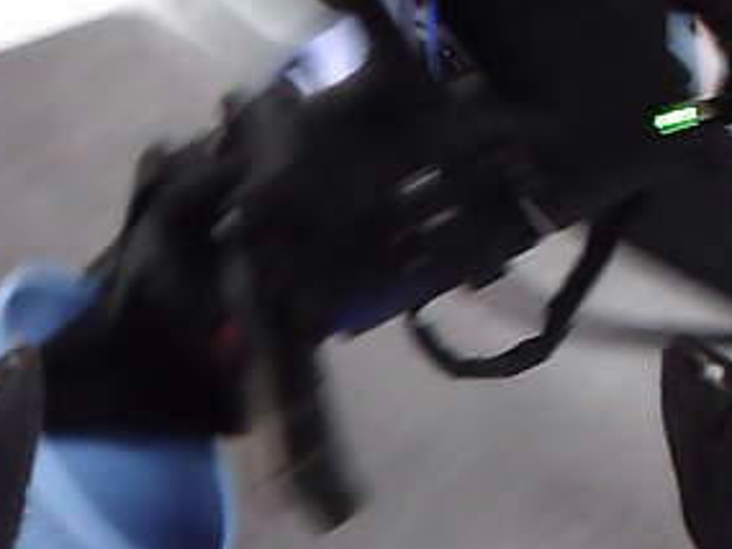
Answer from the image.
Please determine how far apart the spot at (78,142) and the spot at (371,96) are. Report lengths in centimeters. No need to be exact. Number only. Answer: 71
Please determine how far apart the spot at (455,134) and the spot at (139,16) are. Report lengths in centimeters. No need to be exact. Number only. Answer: 92
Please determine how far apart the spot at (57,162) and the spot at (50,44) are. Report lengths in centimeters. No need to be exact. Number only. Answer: 19
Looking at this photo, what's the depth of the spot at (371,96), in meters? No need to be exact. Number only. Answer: 0.31
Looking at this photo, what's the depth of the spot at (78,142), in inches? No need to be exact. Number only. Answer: 38
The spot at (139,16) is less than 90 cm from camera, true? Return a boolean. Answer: false
